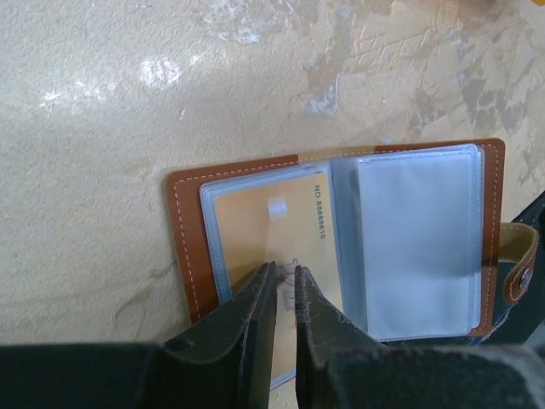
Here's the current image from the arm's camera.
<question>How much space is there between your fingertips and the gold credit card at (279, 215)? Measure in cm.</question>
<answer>2.4 cm</answer>
